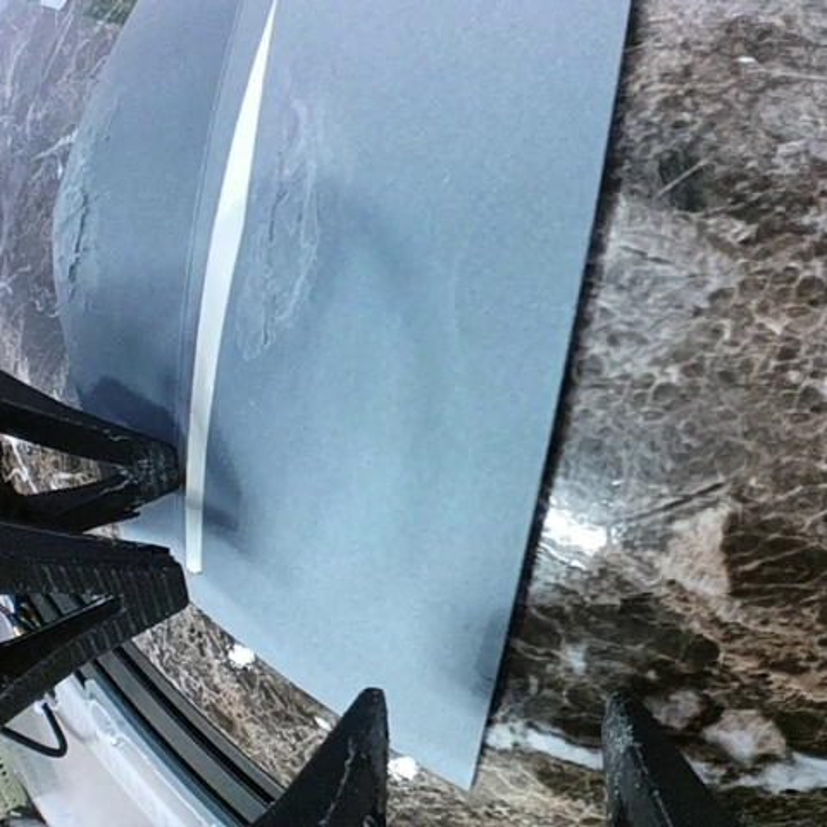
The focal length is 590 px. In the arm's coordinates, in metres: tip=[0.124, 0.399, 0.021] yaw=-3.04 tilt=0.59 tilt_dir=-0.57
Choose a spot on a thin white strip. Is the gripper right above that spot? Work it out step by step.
Thin white strip: at (228, 228)
Spot straight below the gripper: (524, 685)
Error right in the picture ≈ -0.079 m
Error up in the picture ≈ 0.094 m
Picture right, in the arm's axes = (cos(yaw), sin(yaw)) = (cos(-3.04), sin(-3.04)) = (-0.995, -0.101)
Picture up, in the arm's axes = (-sin(yaw), cos(yaw)) = (0.101, -0.995)
Move = error right × picture right + error up × picture up = -0.079 × (-0.995, -0.101) + 0.094 × (0.101, -0.995) = (0.088, -0.086) m
New position = tip + move = (0.124, 0.399) + (0.088, -0.086) = (0.212, 0.313) m
Length of the move = √(0.088² + (-0.086)²) = 0.123 m
Lined up (within 0.02 m)? 0.123 ≥ 0.02, so no
